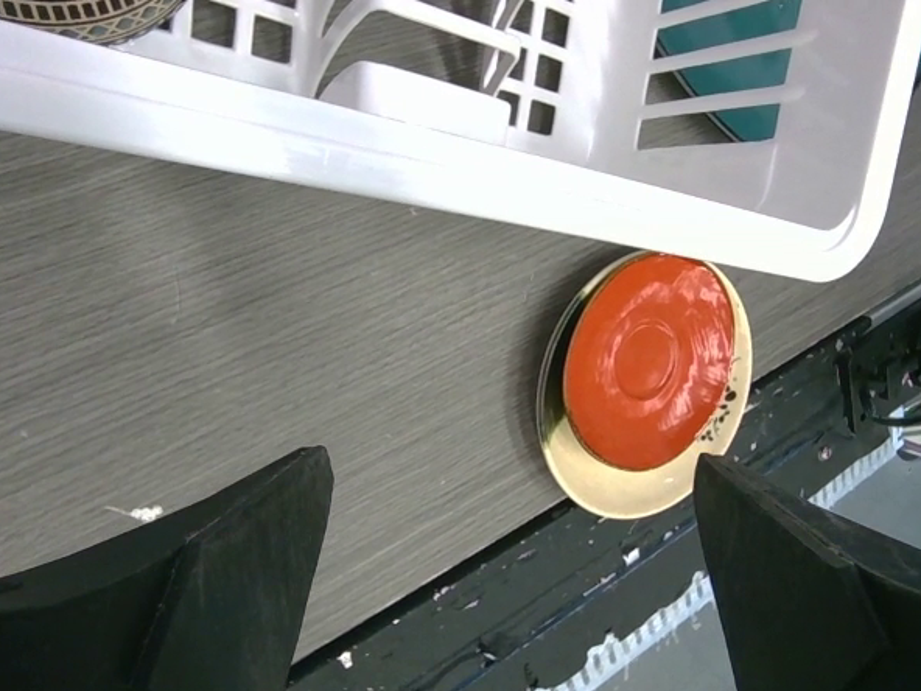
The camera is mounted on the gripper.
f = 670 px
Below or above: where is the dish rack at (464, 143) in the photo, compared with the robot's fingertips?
Above.

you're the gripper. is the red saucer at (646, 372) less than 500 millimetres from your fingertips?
Yep.

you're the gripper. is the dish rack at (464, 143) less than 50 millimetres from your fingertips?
Nope.

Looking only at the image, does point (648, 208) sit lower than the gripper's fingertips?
Nope.

